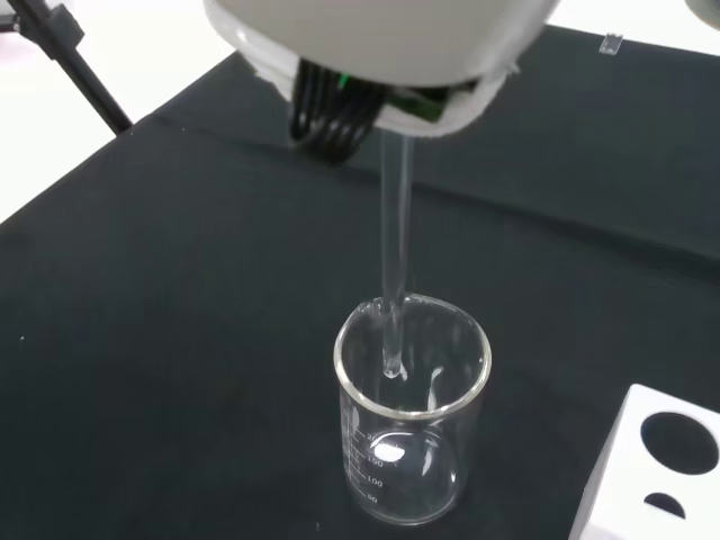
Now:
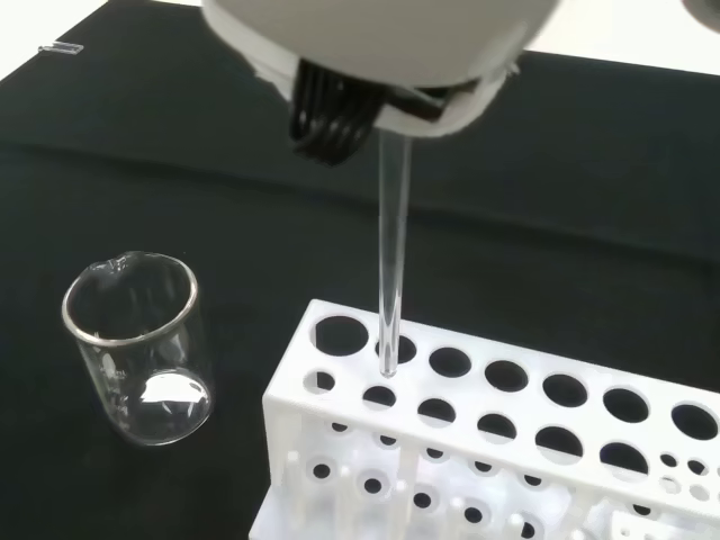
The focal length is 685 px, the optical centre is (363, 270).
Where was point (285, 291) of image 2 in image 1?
[539, 345]
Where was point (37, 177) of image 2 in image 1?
[257, 179]
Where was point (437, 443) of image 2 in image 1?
out of view
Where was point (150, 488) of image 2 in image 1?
out of view
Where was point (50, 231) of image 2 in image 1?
[272, 241]
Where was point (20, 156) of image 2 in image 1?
[239, 155]
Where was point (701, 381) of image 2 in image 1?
out of view
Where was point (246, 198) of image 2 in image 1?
[483, 224]
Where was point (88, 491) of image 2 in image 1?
out of view
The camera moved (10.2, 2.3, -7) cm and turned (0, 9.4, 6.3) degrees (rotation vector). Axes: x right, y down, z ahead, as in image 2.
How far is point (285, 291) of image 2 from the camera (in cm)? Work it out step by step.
Same point in image 1: (539, 345)
Lens distortion: small
Without the rotation = (539, 345) rotated by (0, -9.4, -6.3) degrees = (430, 330)
Parallax in x = 430 - 285 = 145 px
Pixels from centre = 430 - 363 = 67 px
Depth = (focal length * move right - pixels from centre * move ahead) / parallax = (685 * 10.2 - 67 * (-7)) / 145 = (6987 - (-469)) / 145 = 7456 / 145 = 51.4 cm
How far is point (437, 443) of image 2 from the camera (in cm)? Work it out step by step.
Same point in image 1: out of view, so can't triangulate
Estimated depth ≈ 33.1 cm
